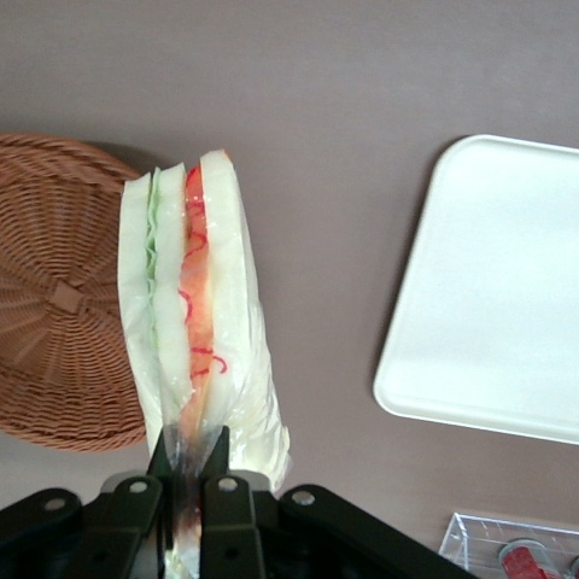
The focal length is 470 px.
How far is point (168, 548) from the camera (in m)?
0.13
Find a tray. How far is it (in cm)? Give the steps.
Pixel: (515, 278)
Opposite edges: (502, 432), (548, 145)
Span in pixels = sqrt((548 - 502)^2 + (432 - 145)^2) = 291 px
True span ≈ 27.2 cm
Depth = focal length * true span / span in pixels = 470 * 27.2 / 291 = 43.9 cm
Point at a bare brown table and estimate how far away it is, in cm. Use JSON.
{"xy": [346, 145], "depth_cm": 38.0}
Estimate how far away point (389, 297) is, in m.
0.43
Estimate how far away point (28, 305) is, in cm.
44.4
